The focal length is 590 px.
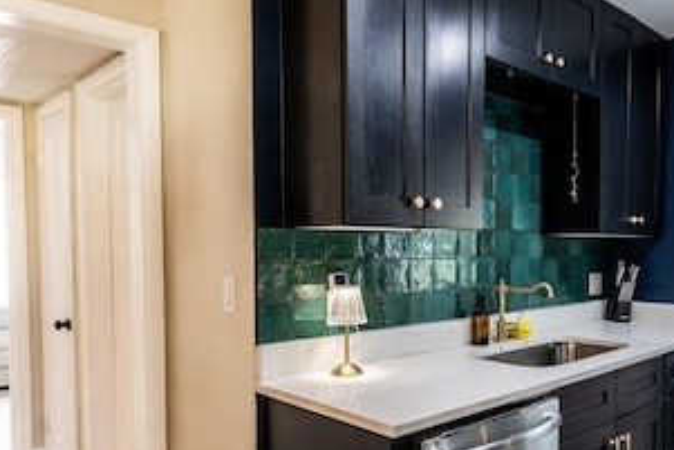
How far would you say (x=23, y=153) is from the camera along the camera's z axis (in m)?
3.97

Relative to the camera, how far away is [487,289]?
2.77 m

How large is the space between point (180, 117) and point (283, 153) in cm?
51

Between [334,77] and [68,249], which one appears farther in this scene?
[68,249]

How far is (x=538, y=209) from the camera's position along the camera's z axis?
9.89 ft

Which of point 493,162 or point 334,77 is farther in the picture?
point 493,162

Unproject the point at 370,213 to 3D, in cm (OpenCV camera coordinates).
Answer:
(12, -3, 185)

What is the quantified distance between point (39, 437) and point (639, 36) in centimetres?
417

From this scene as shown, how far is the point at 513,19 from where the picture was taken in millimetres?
2325

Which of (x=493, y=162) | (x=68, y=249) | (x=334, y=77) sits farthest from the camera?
(x=68, y=249)

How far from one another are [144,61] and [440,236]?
1.32 m

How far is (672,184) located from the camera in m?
3.06

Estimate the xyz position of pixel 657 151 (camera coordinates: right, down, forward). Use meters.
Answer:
(1.79, -0.42, 3.06)

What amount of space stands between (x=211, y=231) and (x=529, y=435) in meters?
1.25

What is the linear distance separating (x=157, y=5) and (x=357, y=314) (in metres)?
1.41

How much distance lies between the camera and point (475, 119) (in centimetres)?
219

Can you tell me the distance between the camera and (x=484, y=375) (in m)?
1.98

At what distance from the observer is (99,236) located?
3.31 meters

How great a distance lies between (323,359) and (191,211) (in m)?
0.70

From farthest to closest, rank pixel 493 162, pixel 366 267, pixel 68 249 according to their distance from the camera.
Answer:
pixel 68 249 > pixel 493 162 > pixel 366 267

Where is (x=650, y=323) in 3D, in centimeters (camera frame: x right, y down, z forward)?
(180, 56, 309)

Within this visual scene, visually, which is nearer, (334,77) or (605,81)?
(334,77)

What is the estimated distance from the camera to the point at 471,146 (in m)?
2.16
